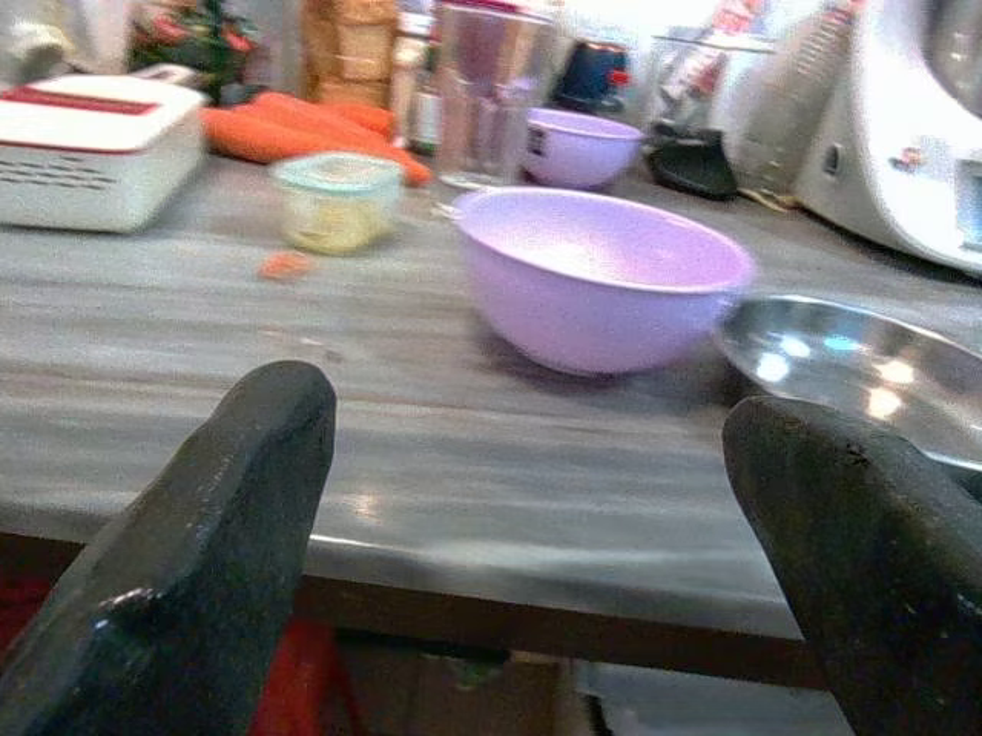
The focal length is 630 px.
To fit around the small lidded tub at pixel 332,200, the fingers should spread 0.078 metres.
The range from the camera to the steel dish at pixel 860,361 is 0.329 metres.
The small lidded tub at pixel 332,200 is at a depth of 0.369 metres.
